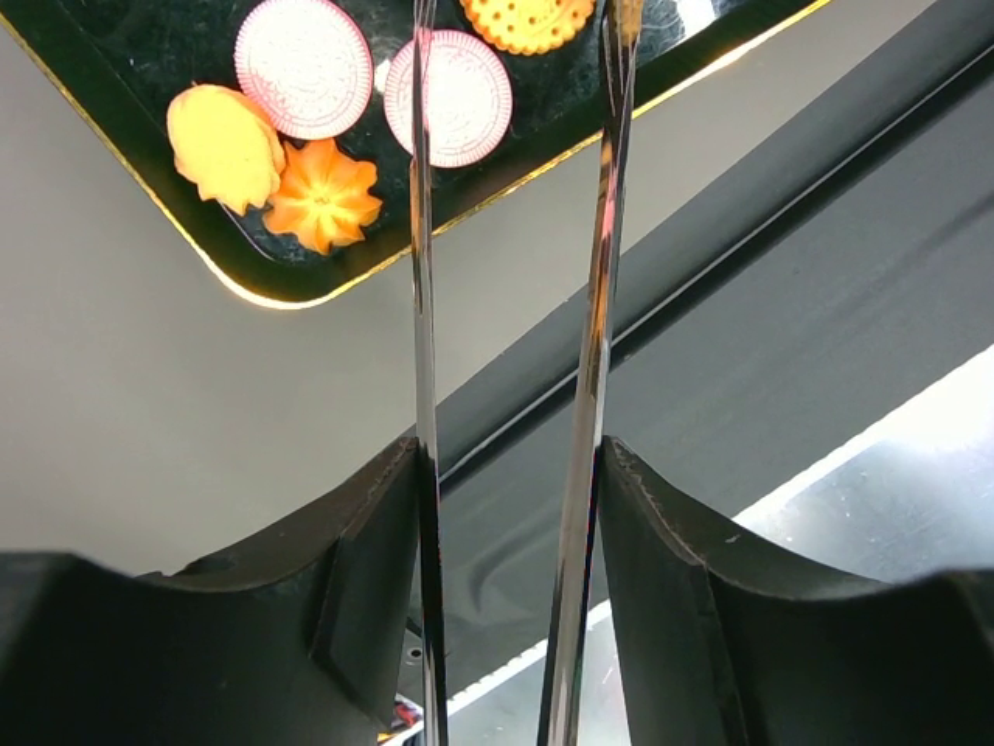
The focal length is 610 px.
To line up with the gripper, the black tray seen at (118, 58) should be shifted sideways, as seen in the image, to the right.
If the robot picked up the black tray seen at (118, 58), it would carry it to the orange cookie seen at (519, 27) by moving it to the right in the frame.
